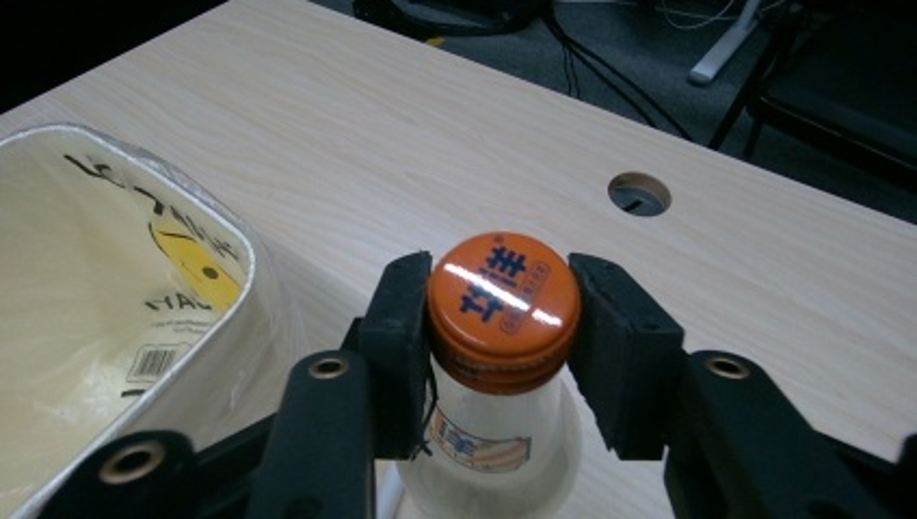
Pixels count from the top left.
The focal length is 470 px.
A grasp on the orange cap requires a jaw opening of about 2.6cm.
